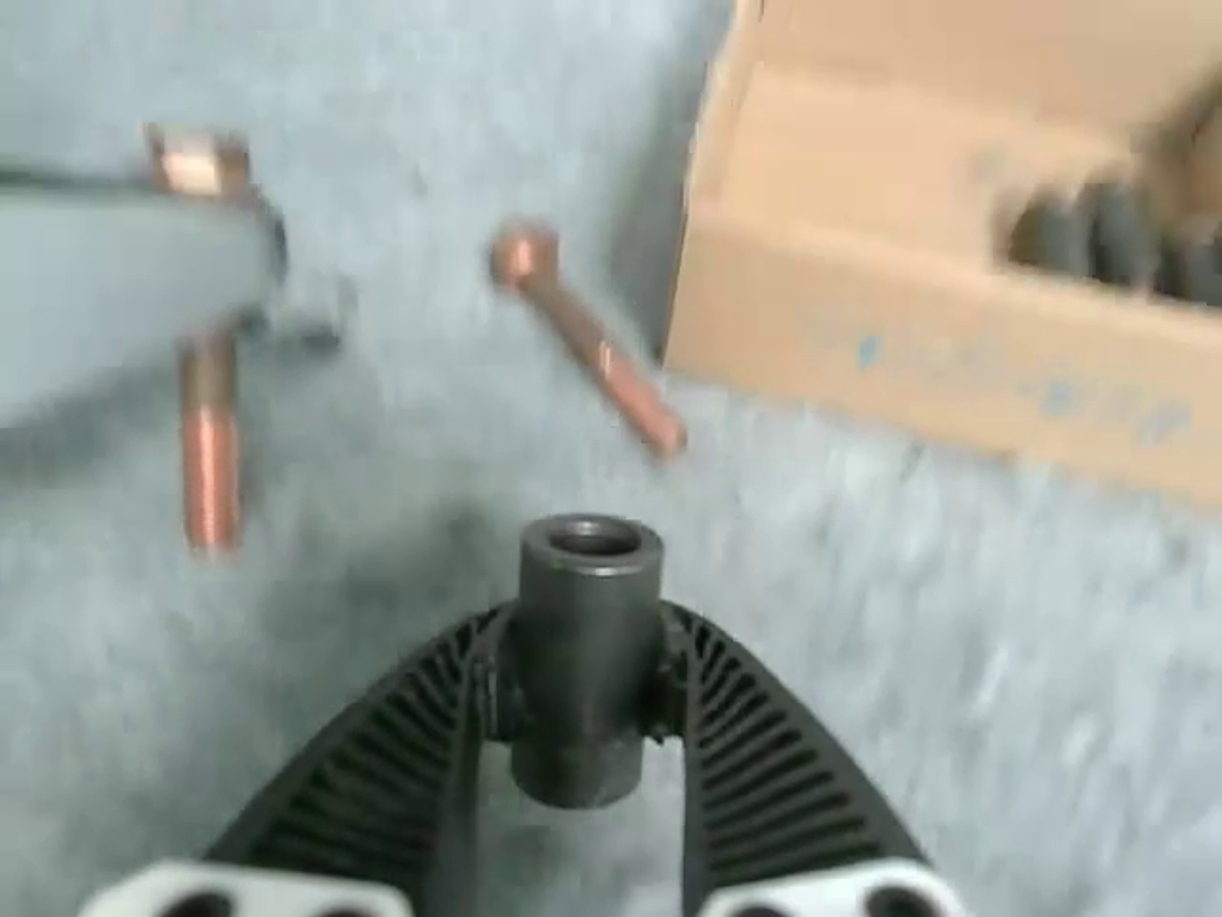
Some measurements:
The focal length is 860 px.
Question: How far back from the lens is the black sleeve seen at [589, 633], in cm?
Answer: 10.6 cm

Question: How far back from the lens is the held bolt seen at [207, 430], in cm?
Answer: 15.7 cm

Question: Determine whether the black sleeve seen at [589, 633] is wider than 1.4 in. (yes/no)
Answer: no

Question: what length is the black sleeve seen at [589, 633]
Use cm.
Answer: 3.9 cm

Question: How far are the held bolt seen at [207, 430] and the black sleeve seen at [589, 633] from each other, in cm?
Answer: 9.3 cm

